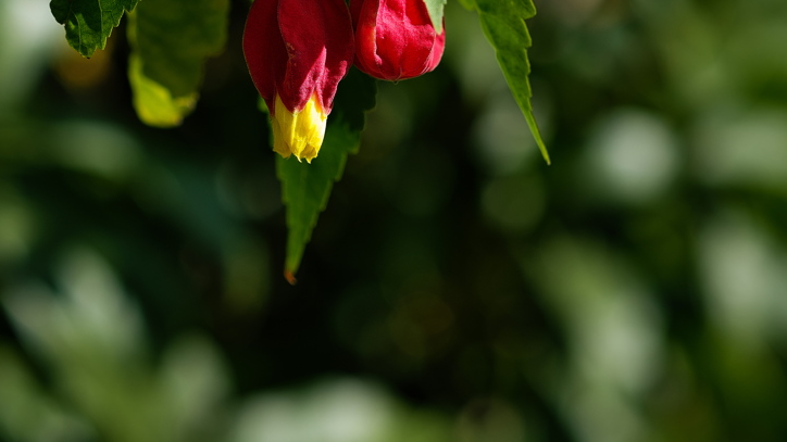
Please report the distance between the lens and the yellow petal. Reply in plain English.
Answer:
Close to 13.2 inches.
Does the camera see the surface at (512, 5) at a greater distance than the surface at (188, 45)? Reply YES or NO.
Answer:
NO.
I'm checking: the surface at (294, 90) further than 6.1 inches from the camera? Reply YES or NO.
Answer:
YES.
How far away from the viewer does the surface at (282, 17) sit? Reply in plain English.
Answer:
It's roughly 13.2 inches from the lens.
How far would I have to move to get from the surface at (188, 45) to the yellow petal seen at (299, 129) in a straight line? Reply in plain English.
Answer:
The distance is about 2.8 inches.
